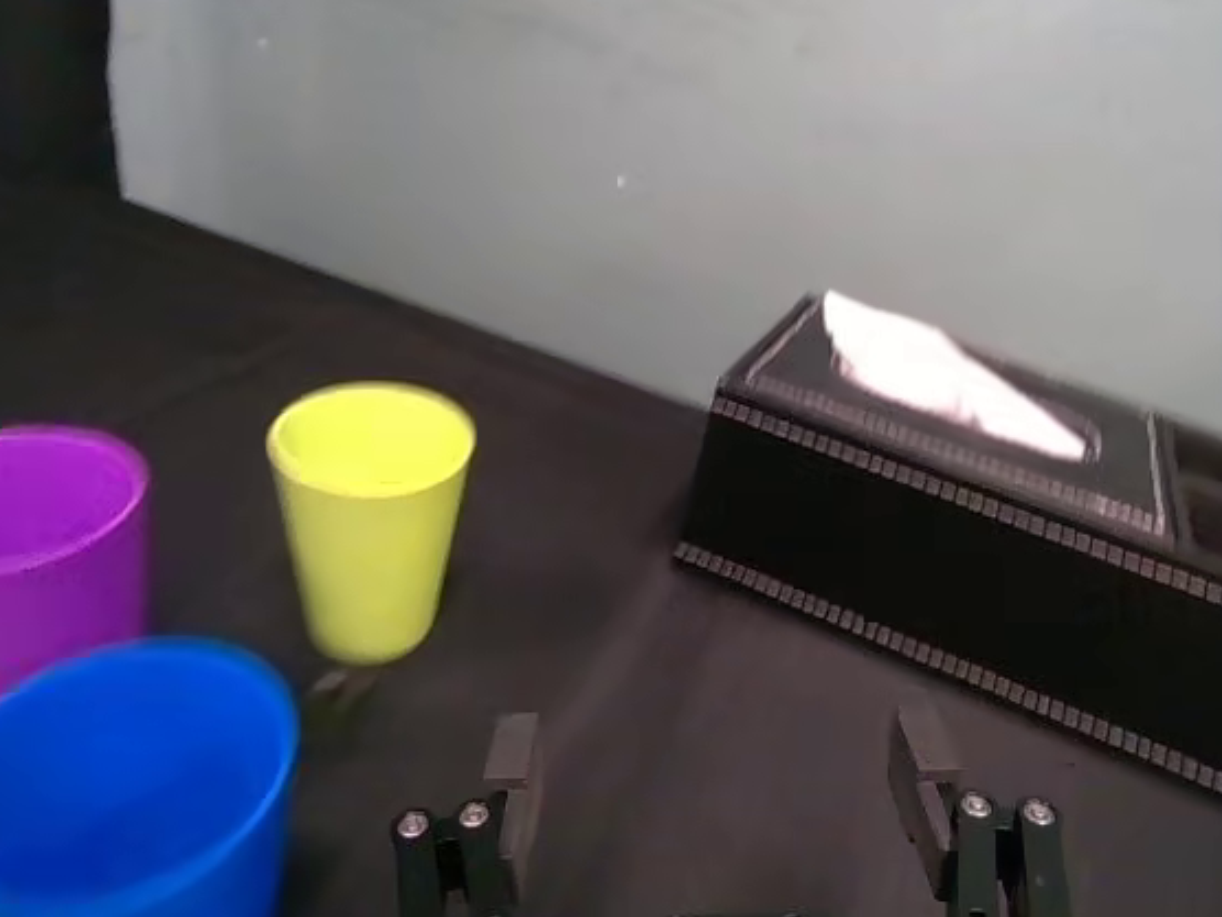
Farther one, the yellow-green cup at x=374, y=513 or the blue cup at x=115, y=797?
the yellow-green cup

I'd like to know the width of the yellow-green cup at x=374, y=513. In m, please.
roughly 0.057 meters

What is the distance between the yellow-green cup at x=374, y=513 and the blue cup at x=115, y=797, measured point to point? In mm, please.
roughly 97 millimeters

